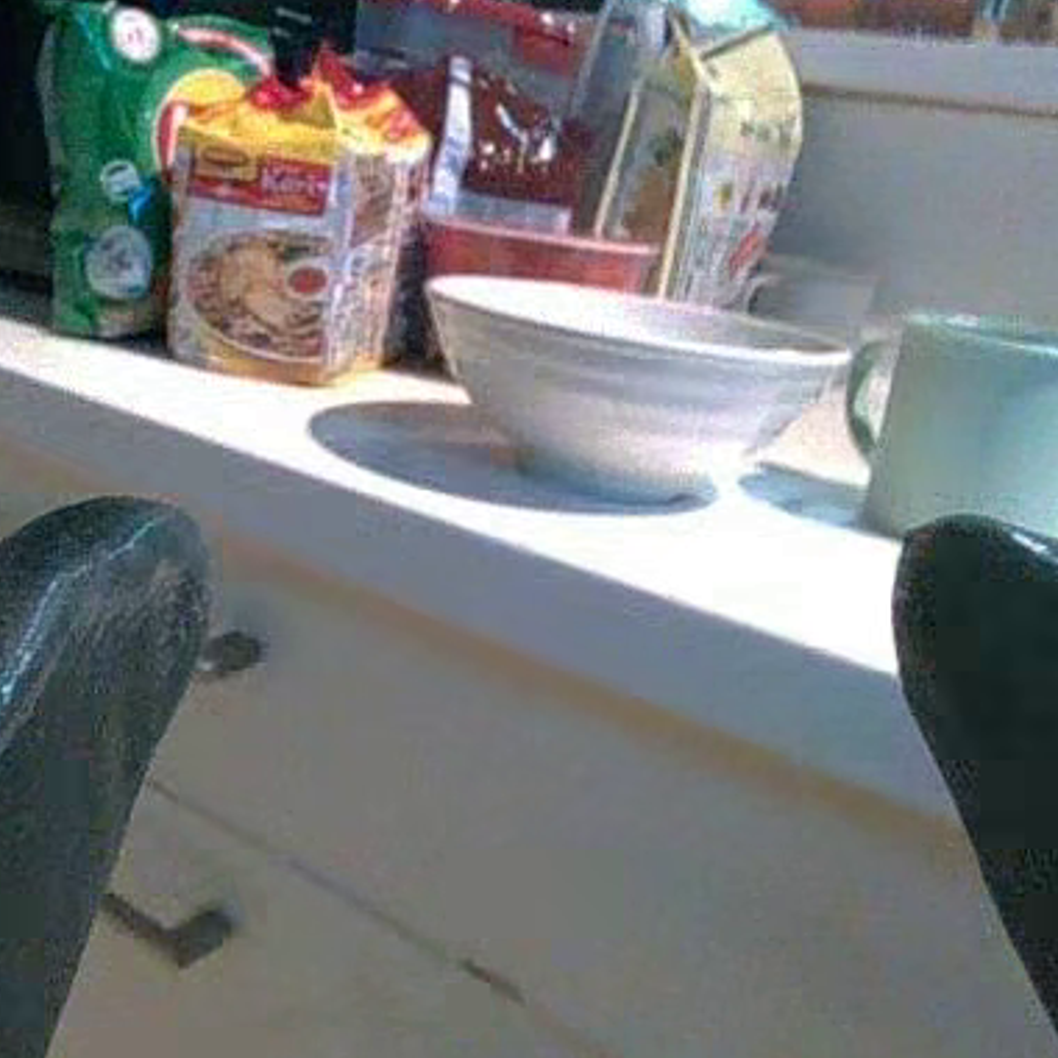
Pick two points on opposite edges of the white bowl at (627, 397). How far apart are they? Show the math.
Actual span ≈ 12.5 cm
Edges: (450, 366), (787, 425)
Apparent span = √((787 - 450)² + (425 - 366)²) = 342 px
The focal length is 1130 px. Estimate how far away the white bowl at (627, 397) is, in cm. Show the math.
Distance = focal length × actual span / apparent span = 1130 × 12.5 / 342 = 41.3 cm
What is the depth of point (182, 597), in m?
0.10
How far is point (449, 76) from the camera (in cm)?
66.1
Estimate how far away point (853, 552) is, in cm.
40.5
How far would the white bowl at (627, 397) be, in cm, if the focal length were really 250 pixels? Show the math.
Distance = focal length × actual span / apparent span = 250 × 12.5 / 342 = 9.1 cm
